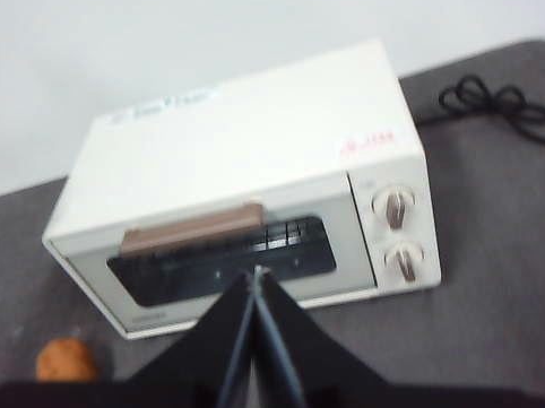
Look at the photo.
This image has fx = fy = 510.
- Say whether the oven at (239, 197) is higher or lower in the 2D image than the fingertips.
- higher
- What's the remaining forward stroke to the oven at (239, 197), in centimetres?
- around 29.5cm
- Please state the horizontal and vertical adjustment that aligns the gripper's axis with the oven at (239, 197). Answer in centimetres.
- left 1.6cm, down 9.9cm
